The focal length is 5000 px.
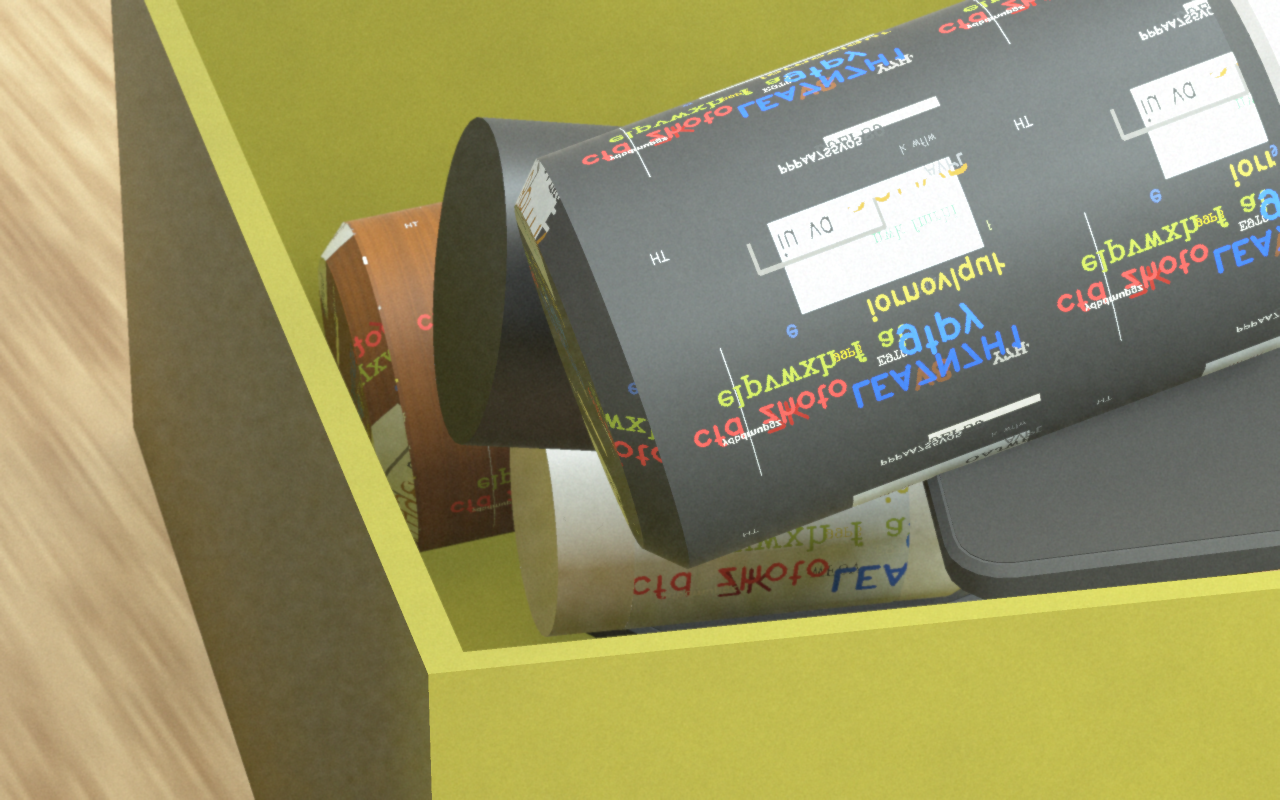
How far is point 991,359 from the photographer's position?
2.699 ft

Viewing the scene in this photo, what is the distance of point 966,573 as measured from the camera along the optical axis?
0.830 m

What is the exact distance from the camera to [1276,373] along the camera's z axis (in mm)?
864

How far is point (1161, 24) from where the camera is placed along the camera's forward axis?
82.6 cm

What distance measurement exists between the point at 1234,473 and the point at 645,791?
0.162 metres

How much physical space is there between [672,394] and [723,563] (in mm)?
154

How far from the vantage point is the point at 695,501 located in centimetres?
82.3

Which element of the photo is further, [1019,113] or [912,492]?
[912,492]

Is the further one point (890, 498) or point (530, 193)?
point (890, 498)

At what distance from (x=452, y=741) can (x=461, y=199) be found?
0.742ft

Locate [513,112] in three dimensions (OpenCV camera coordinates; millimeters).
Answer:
(-28, -63, 1102)

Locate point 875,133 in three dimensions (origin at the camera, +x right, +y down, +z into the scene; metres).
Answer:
(0.039, -0.044, 0.822)

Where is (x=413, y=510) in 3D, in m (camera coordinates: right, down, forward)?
(-0.046, 0.022, 1.012)

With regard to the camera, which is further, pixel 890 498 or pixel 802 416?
pixel 890 498

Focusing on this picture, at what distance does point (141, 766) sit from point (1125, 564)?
0.730 feet

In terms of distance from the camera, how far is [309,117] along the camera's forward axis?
109.2cm

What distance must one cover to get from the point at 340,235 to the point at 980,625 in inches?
12.92

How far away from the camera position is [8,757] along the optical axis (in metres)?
0.962

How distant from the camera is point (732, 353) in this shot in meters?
0.814

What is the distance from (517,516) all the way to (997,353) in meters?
0.196

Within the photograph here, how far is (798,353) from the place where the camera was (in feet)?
2.674
